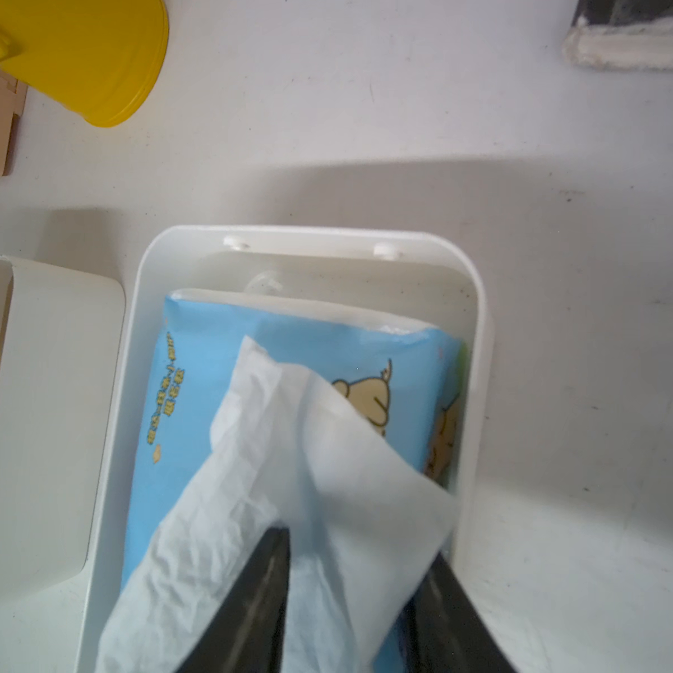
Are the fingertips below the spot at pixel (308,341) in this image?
yes
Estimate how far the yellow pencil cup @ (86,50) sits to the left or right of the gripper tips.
14.1 centimeters to the left
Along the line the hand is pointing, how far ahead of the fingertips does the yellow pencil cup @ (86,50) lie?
18.6 centimeters
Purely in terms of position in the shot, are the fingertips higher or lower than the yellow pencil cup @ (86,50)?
lower
